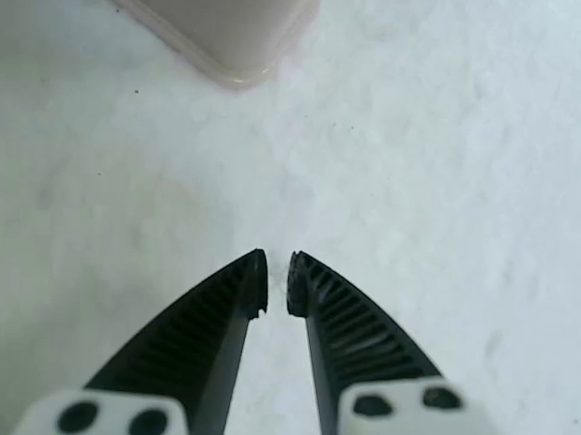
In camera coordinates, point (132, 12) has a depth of 168 millimeters.
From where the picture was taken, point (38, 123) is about 152 millimeters away.
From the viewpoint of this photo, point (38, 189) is 149 millimeters away.
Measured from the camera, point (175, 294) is 158 millimeters away.
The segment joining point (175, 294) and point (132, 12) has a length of 111 millimeters.
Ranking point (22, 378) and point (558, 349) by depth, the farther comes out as point (558, 349).
